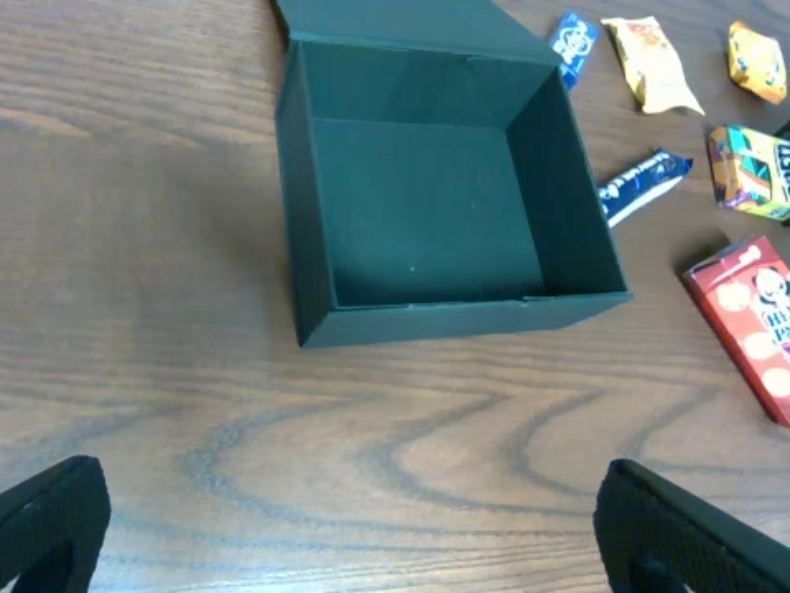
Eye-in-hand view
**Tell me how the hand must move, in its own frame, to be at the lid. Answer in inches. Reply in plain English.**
The arm brings its fingertips to the lid by translating the gripper 3.1 inches right, 3.1 inches up and 14.8 inches forward.

